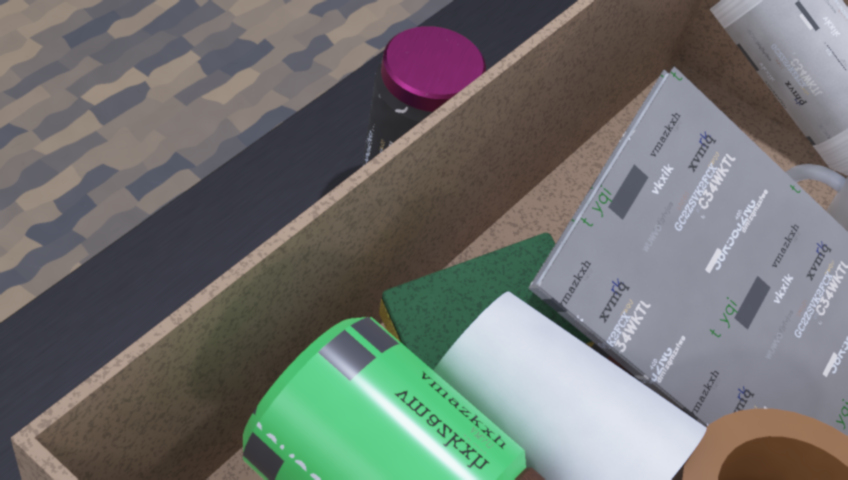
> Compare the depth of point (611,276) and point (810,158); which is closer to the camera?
point (611,276)
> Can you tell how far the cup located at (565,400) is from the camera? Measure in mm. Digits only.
536
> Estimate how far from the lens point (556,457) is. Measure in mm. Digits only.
533
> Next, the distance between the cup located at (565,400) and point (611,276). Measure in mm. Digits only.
86
